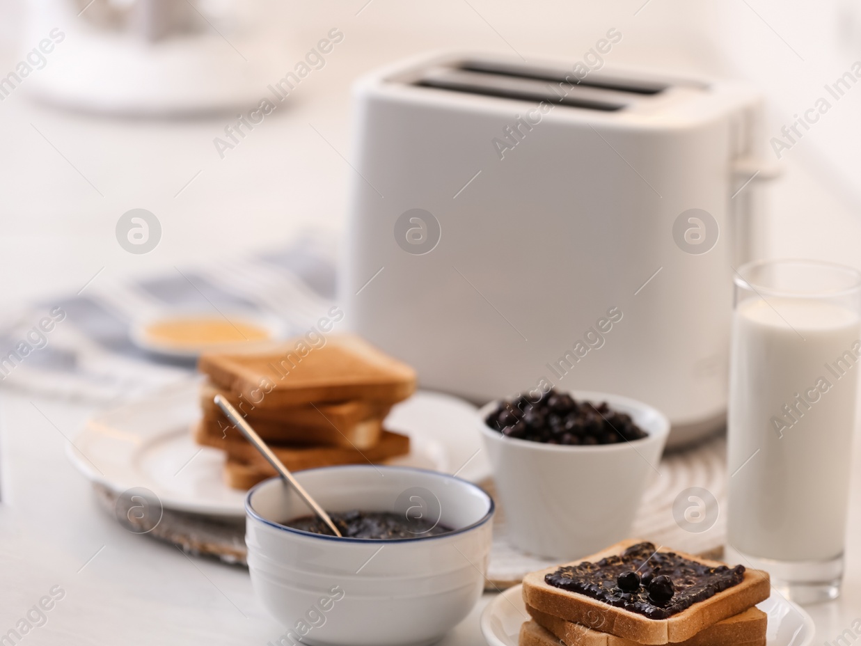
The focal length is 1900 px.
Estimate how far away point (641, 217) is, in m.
1.049
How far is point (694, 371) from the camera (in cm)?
107.6
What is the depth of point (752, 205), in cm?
110.0
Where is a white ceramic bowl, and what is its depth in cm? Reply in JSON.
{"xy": [369, 569], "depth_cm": 83.9}
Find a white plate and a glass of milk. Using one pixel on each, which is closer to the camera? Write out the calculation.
White plate: at (198, 469), depth ≈ 101.3 cm
Glass of milk: at (791, 420), depth ≈ 91.0 cm
Comparison: 91.0 < 101.3
Answer: glass of milk
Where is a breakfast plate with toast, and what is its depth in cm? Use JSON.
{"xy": [289, 417], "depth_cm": 99.5}
